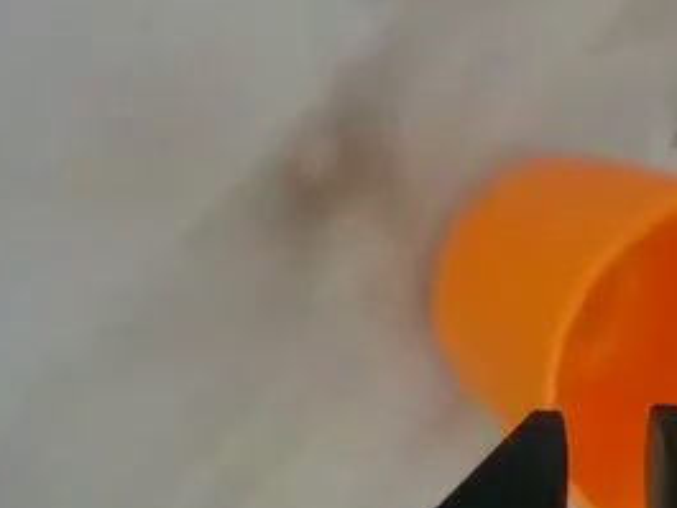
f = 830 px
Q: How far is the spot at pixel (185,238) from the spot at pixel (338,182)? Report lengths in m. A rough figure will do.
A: roughly 0.05 meters
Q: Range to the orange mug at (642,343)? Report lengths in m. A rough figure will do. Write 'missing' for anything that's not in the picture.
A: roughly 0.24 meters
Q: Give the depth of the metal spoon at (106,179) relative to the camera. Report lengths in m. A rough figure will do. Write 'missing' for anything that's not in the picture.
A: missing
